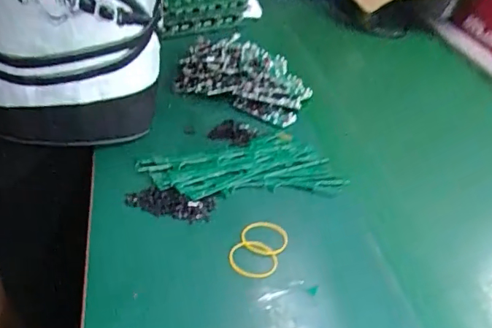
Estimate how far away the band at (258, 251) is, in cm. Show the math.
Endpoints: (228, 260), (278, 260)
Real size ≈ 5.0 cm
Size in the image = 278 - 228 = 50 px
Focal length ≈ 480 px
Distance = focal length × real size / size in the image = 480 × 5.0 / 50 = 48.0 cm
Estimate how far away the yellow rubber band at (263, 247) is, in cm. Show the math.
Endpoints: (240, 239), (288, 239)
Real size ≈ 5.0 cm
Size in the image = 288 - 240 = 48 px
Distance = focal length × real size / size in the image = 480 × 5.0 / 48 = 50.0 cm
